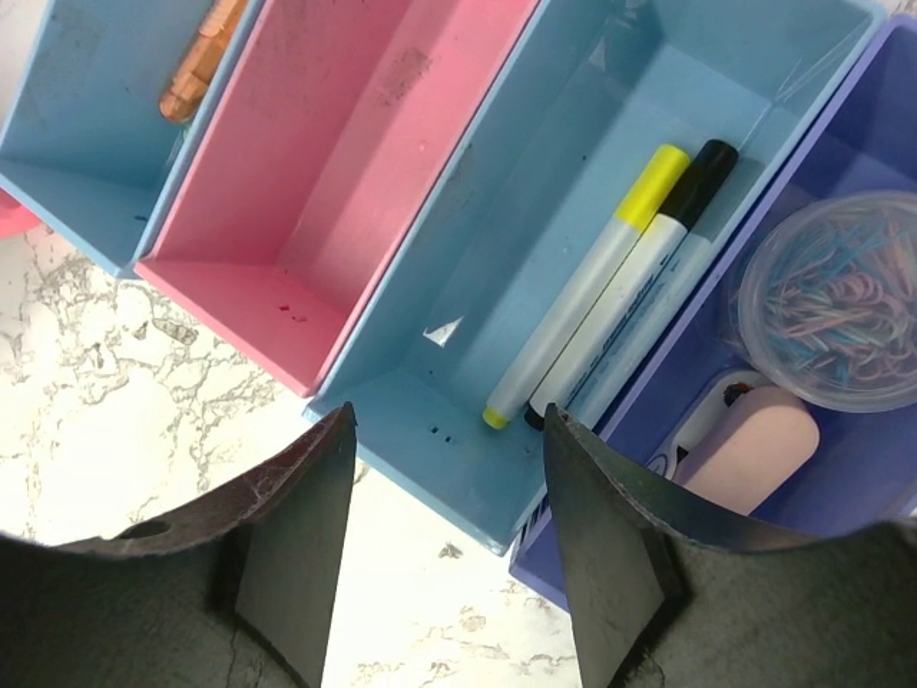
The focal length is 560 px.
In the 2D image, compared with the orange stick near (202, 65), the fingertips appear lower.
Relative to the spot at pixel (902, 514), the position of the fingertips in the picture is higher.
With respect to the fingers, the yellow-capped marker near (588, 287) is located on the right.
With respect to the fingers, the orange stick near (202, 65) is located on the left.
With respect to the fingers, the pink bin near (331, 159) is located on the left.
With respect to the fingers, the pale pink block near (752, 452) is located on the right.
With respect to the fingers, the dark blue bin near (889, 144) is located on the right.
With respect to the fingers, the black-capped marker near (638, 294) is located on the right.
